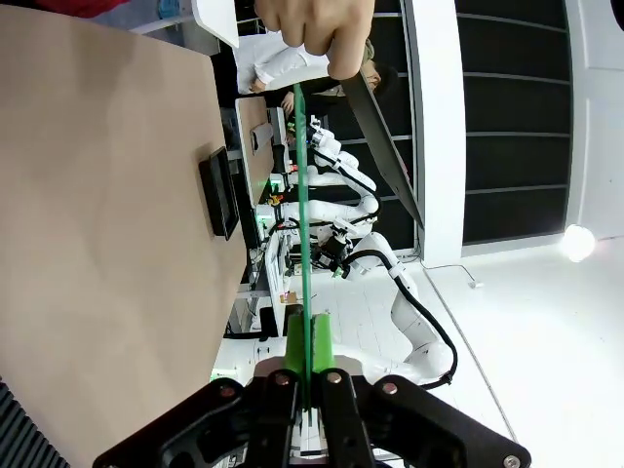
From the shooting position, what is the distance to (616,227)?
3.77 metres

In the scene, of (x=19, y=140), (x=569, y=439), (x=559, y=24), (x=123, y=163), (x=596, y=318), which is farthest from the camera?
(x=559, y=24)

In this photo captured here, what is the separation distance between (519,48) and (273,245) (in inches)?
180.70

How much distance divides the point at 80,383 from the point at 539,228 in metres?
6.40

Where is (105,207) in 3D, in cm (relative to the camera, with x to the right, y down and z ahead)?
(-22.6, -3.5, 34.2)

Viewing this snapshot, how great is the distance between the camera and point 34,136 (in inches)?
8.85

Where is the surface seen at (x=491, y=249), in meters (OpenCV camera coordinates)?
(2.894, 0.157, 5.170)

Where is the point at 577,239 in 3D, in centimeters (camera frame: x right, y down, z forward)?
(236.1, 0.0, 250.7)

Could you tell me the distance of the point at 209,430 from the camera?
0.305ft

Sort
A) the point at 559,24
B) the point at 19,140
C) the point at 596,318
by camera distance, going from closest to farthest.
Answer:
the point at 19,140 → the point at 596,318 → the point at 559,24

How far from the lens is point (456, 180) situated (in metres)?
4.61

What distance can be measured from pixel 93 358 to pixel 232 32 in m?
1.22

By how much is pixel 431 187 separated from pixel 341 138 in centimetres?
140.9

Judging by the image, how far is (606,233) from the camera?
402.2 cm

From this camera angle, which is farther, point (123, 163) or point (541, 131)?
point (541, 131)

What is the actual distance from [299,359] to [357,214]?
2.22m

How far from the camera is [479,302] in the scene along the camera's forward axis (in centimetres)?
409.4

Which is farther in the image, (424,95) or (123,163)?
(424,95)

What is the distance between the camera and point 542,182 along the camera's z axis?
4.82 meters

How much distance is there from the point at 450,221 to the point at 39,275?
203.02 inches

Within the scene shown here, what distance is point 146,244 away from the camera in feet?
1.43

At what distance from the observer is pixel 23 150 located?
0.21 m

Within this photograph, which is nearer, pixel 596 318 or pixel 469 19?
pixel 596 318
